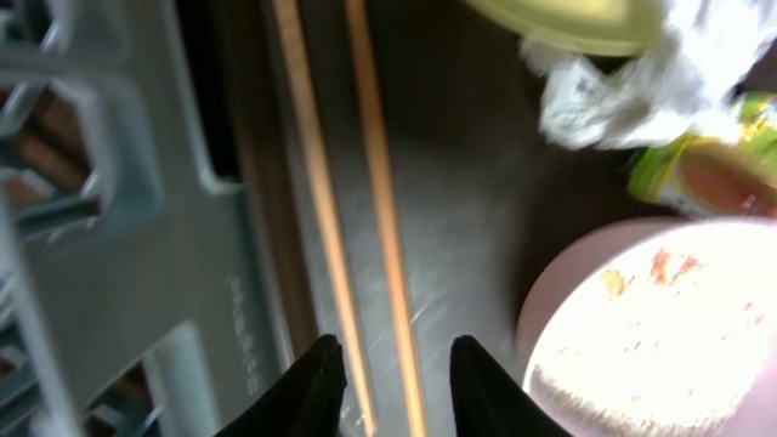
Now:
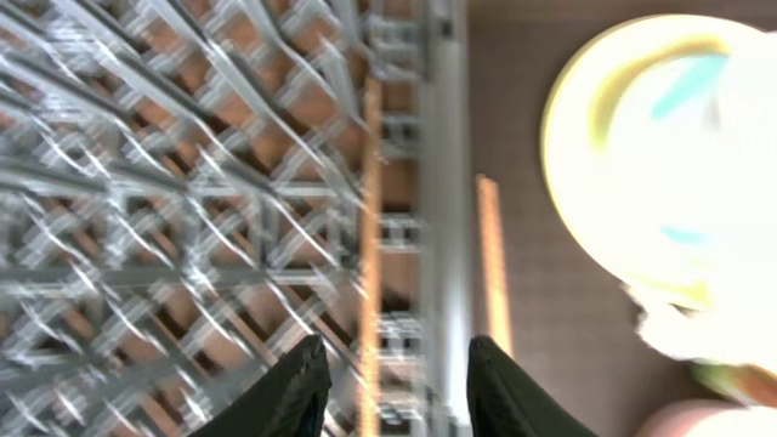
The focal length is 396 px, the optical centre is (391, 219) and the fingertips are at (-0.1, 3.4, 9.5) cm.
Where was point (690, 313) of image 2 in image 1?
[616, 72]
